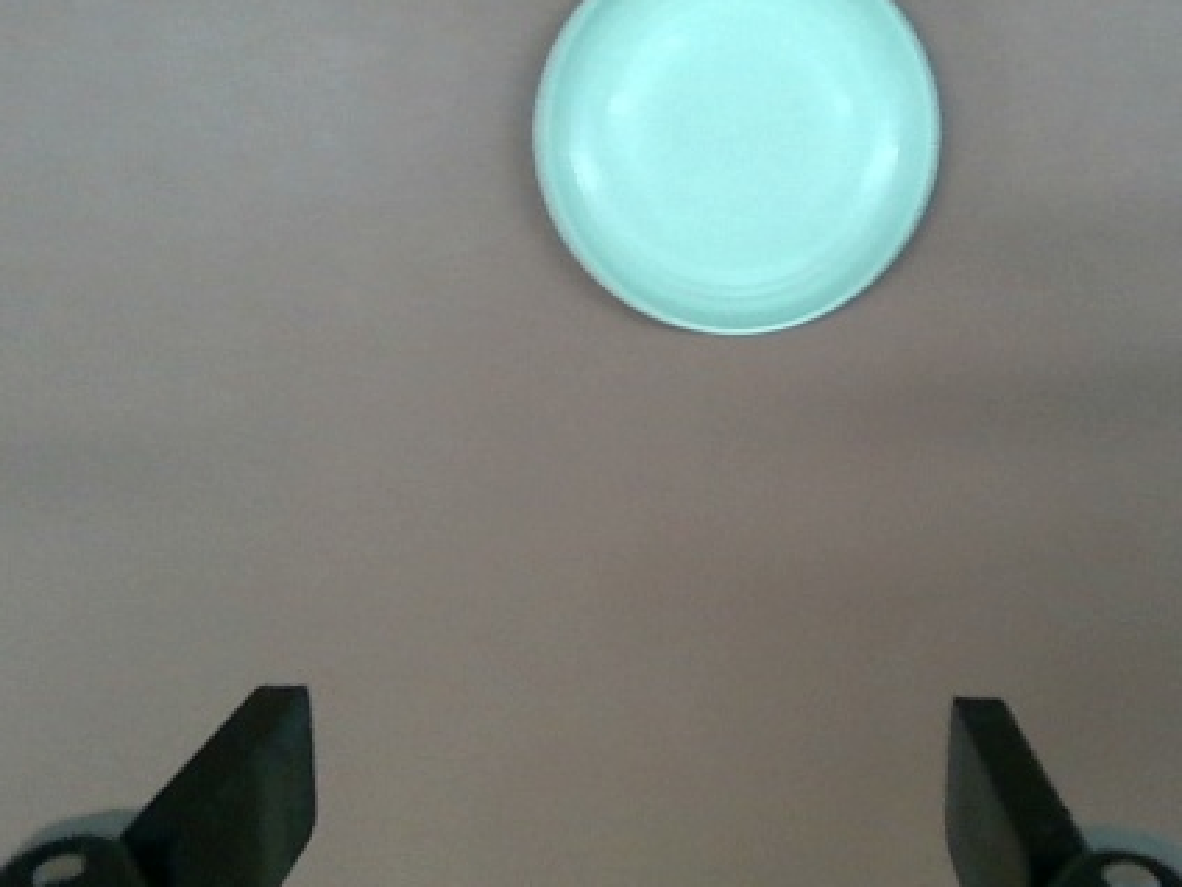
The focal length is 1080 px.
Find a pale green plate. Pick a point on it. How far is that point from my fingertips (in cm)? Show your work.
Where the fingertips would meet: pixel (632, 749), depth ≈ 16.4 cm
Pale green plate: pixel (737, 104), depth ≈ 55.9 cm
Ahead = object depth - fingertip depth = 55.9 - 16.4 = 39.5 cm
Right of the fingertips ≈ 3.0 cm
Down from the fingertips ≈ -18.4 cm
Total distance = sqrt(ahead^2 + right^2 + down^2) = sqrt(39.5^2 + 3.0^2 + (-18.4)^2) = 43.7 cm
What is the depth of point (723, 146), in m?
0.563
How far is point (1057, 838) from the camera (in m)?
0.115
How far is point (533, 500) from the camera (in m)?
0.601
